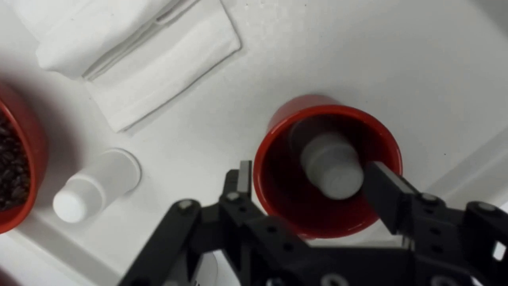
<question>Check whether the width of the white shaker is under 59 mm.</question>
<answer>yes</answer>
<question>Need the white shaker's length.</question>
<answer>79 mm</answer>
